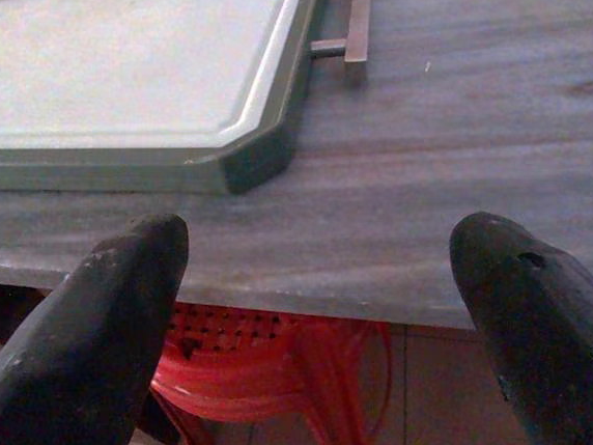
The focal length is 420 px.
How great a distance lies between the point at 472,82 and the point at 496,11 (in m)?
0.072

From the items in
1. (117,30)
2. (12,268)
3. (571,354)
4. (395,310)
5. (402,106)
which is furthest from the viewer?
(117,30)

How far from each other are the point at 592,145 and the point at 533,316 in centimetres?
13.1

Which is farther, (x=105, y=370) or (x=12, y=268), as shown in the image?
(x=12, y=268)

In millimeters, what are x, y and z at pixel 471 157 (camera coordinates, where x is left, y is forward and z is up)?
(-71, 170, 26)

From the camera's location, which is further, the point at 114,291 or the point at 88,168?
the point at 88,168

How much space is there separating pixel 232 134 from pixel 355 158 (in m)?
0.053

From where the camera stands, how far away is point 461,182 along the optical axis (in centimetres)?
16.3

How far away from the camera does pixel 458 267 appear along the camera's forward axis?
97 mm

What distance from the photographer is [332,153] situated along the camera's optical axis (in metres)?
0.184

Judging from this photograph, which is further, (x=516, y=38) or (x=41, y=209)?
(x=516, y=38)

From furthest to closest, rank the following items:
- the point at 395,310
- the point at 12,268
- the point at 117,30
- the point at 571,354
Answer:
the point at 117,30 → the point at 12,268 → the point at 395,310 → the point at 571,354

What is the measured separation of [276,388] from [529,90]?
35.9cm

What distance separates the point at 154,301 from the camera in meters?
0.081

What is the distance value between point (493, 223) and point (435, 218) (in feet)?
0.209

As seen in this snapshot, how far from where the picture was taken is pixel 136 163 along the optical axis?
169 millimetres

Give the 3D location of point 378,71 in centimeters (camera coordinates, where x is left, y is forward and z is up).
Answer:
(-4.3, 21.9, 7.9)

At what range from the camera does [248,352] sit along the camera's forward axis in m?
0.412

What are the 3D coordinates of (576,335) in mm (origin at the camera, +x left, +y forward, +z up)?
(-40, 61, -16)

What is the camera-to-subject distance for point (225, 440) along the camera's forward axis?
2.525 feet

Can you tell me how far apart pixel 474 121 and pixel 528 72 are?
0.046 meters

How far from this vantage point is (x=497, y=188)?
0.158 m

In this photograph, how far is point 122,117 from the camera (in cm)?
18.8
